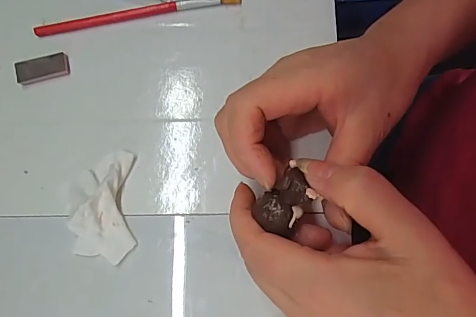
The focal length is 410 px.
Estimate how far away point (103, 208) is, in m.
0.246
